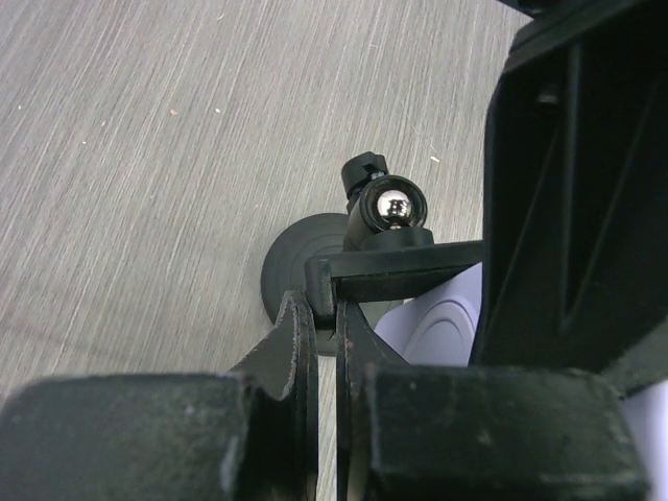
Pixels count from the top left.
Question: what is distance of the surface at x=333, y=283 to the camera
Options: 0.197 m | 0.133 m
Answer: 0.133 m

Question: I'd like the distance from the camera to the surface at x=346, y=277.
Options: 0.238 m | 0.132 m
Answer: 0.132 m

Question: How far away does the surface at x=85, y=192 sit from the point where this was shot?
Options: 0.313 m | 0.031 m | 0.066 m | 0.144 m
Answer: 0.313 m

